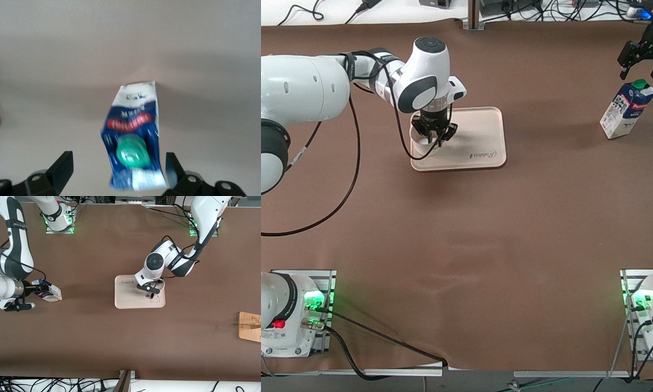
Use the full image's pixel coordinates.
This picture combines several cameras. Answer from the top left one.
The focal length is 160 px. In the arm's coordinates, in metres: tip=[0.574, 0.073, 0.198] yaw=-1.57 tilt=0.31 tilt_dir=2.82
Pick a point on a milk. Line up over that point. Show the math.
Milk: at (134, 122)
Where the gripper would land: (123, 146)
Offset right in the picture ≈ 0.011 m
Offset up in the picture ≈ 0.006 m
Picture right, in the arm's axes = (cos(yaw), sin(yaw)) = (cos(-1.57), sin(-1.57)) = (0.001, -1.000)
Picture up, in the arm's axes = (-sin(yaw), cos(yaw)) = (1.000, 0.001)
Move = offset right × picture right + offset up × picture up = 0.011 × (0.001, -1.000) + 0.006 × (1.000, 0.001) = (0.006, -0.011) m
New position = tip + move = (0.574, 0.073) + (0.006, -0.011) = (0.580, 0.062) m
Distance to move = √(0.006² + (-0.011)²) = 0.013 m
Lined up before the move (within 0.02 m)? 0.013 < 0.02, so yes
